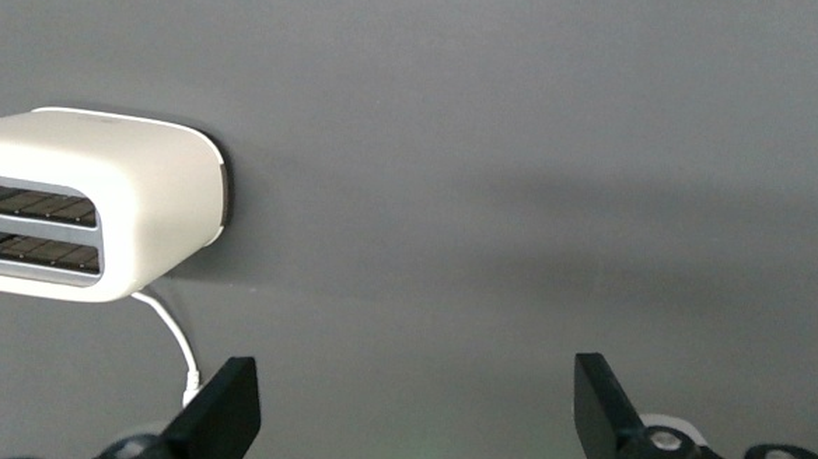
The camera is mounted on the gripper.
### What distance along the pointing axis separates the jaws from the toaster? Measure in centimeters. Leave out the unit.
26.2

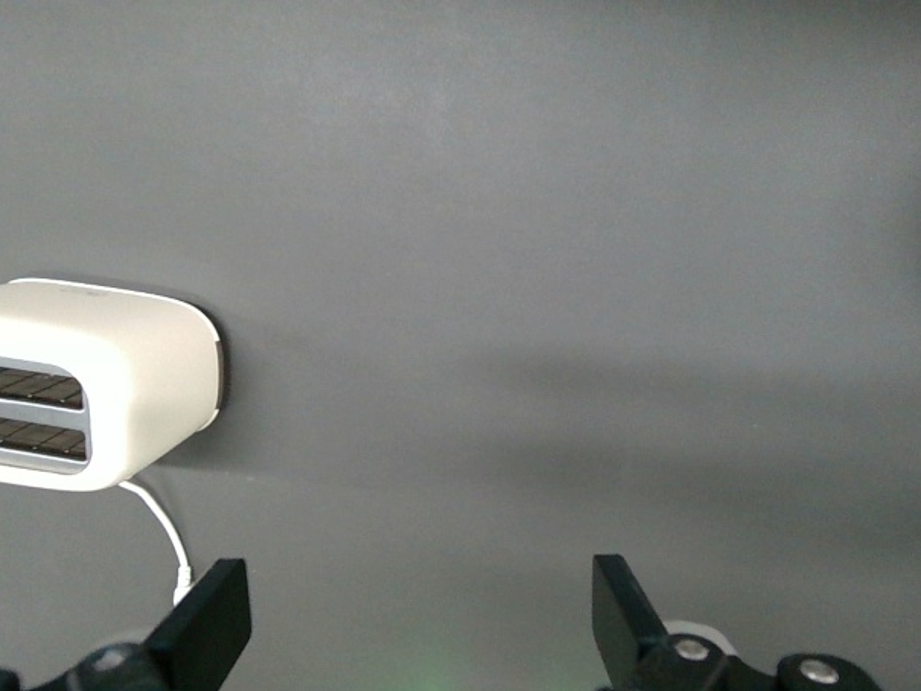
### What distance along the pointing axis separates the jaws from the toaster at x=75, y=399? Measure in centimeters. Leave out the unit.
28.4

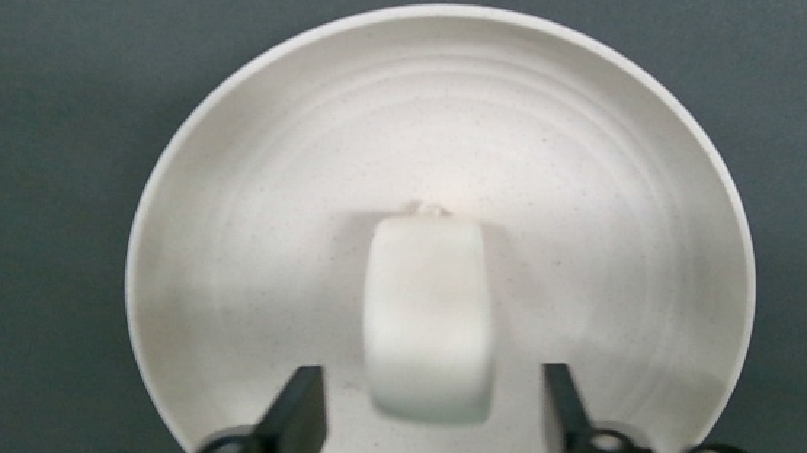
### What distance along the pointing axis separates the jaws from the plate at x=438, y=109? Measure in centimeters. Leave out the unit.
2.2

